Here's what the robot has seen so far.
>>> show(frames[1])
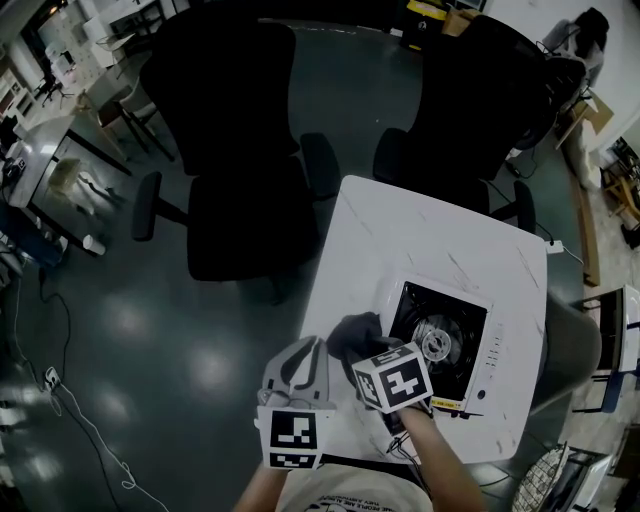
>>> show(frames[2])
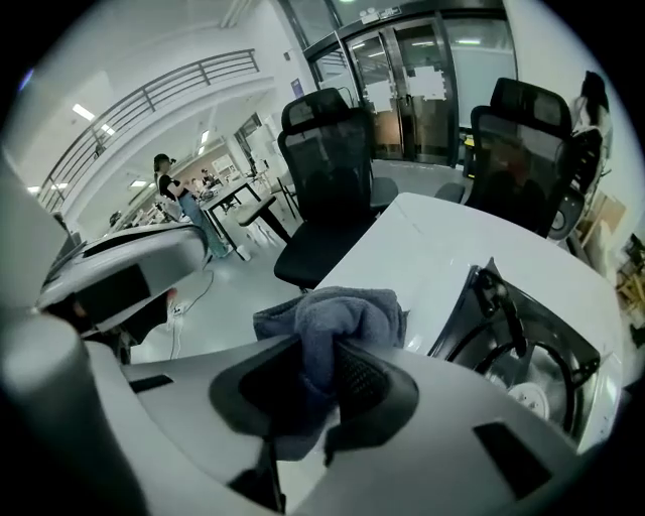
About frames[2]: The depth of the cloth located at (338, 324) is nine centimetres.
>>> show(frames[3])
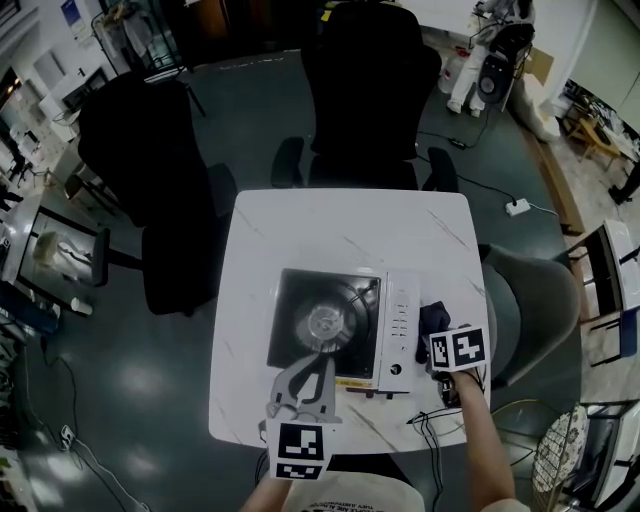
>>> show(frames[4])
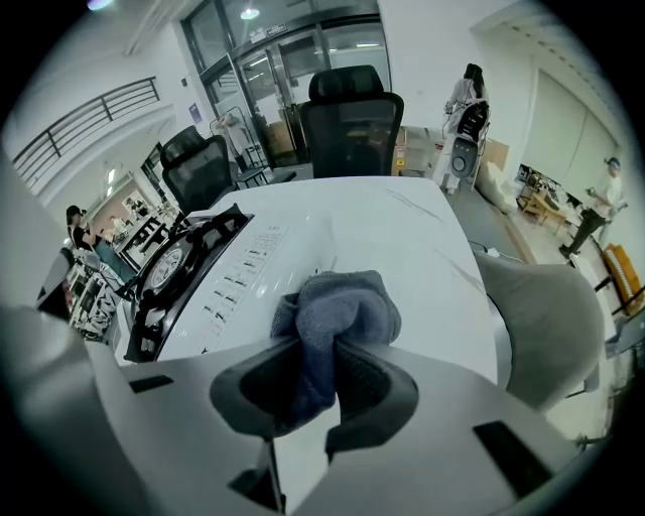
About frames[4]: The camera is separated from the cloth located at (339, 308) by ten centimetres.
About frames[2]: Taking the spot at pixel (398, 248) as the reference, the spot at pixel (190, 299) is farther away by one hundred thirty-five centimetres.
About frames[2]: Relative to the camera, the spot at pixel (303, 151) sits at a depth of seventy-one centimetres.
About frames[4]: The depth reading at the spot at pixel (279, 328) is ten centimetres.
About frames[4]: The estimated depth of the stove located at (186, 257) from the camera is sixteen centimetres.
